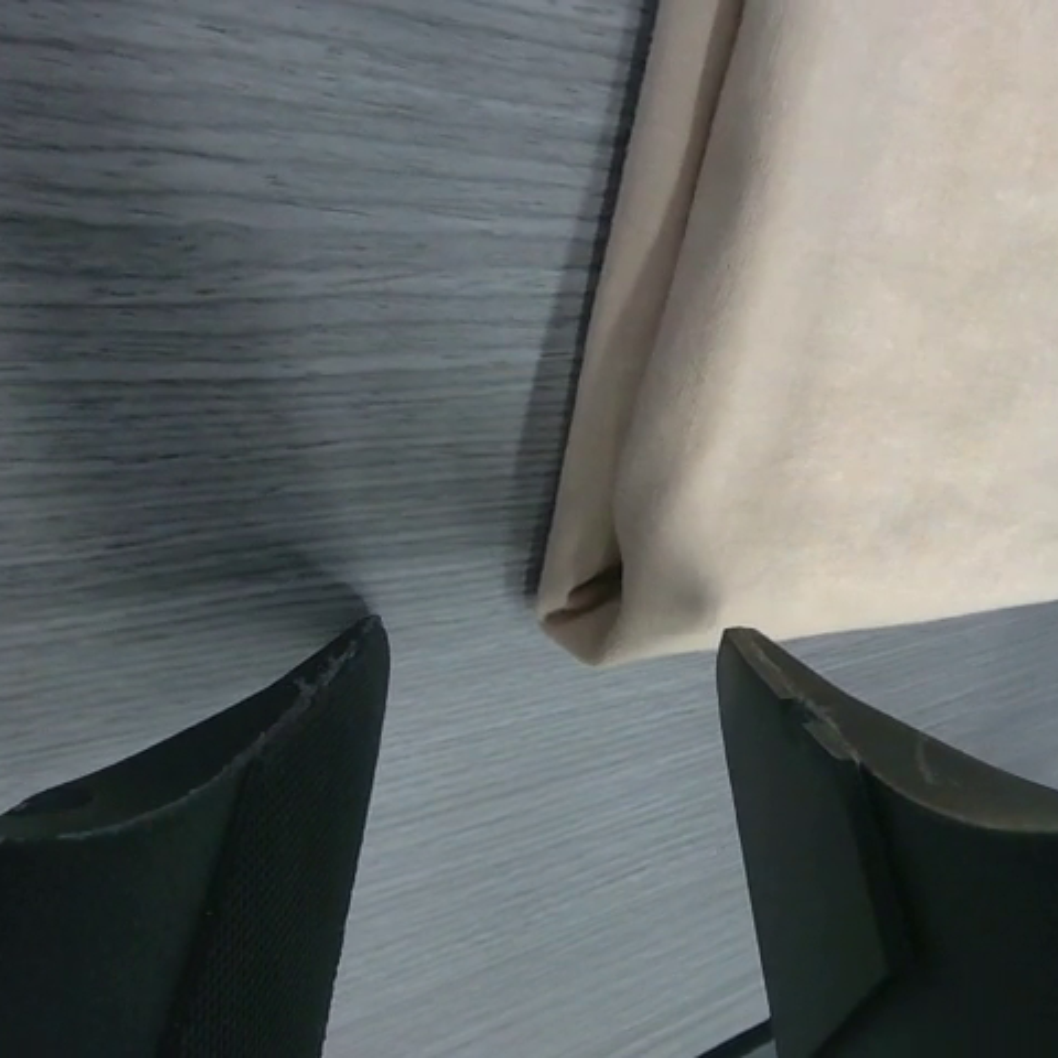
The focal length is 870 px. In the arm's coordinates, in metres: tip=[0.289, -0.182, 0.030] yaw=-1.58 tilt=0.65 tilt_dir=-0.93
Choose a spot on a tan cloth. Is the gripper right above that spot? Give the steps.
Tan cloth: at (935, 325)
Where the gripper would land: (509, 591)
Offset right in the image ≈ 0.083 m
Offset up in the image ≈ 0.044 m
Image right, in the arm's axes = (cos(yaw), sin(yaw)) = (cos(-1.58), sin(-1.58)) = (-0.009, -1.000)
Image up, in the arm's axes = (-sin(yaw), cos(yaw)) = (1.000, -0.009)
Move = offset right * image right + offset up * image up = 0.083 * (-0.009, -1.000) + 0.044 * (1.000, -0.009) = (0.043, -0.083) m
Goal = tip + move = (0.289, -0.182) + (0.043, -0.083) = (0.332, -0.265) m
Length of the move = sqrt(0.043^2 + (-0.083)^2) = 0.093 m
Lined up (within 0.02 m)? 0.093 >= 0.02, so no
